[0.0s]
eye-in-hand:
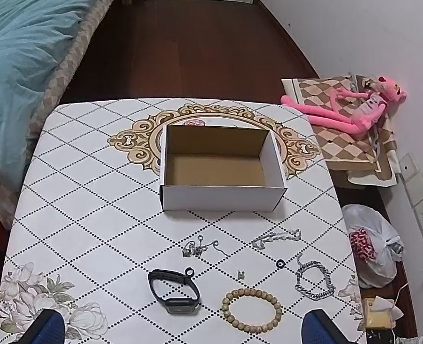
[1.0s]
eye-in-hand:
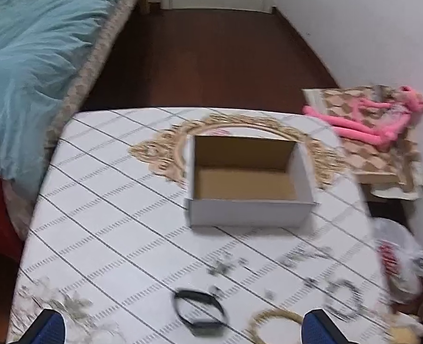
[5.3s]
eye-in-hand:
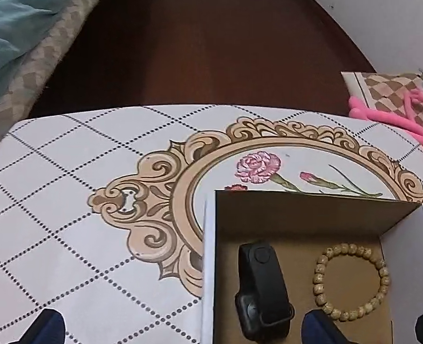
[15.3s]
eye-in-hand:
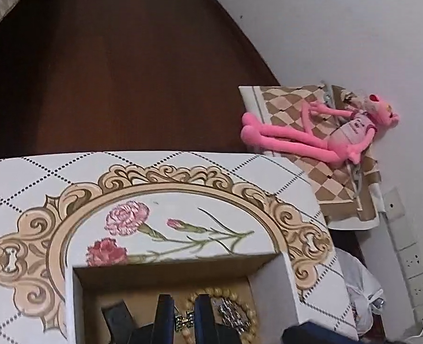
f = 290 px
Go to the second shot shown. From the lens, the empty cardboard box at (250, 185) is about 48.0 centimeters away.
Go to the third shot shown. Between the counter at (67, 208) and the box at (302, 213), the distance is 20.5 centimeters.
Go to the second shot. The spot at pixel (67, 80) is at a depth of 59.7 centimeters.
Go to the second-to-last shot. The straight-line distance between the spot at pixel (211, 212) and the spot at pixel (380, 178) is 22.5 centimeters.
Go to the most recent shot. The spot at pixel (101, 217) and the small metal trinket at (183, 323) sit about 13.3 centimeters from each other.
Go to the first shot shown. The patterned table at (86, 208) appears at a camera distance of 42.5 centimeters.
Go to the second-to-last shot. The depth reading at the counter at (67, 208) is 24.4 centimeters.
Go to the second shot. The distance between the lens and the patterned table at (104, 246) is 39.2 centimeters.
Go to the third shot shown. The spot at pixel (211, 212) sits 17.1 centimeters from the camera.
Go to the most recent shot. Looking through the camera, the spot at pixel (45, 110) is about 88.7 centimeters away.
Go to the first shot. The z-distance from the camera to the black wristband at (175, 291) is 36.5 centimeters.
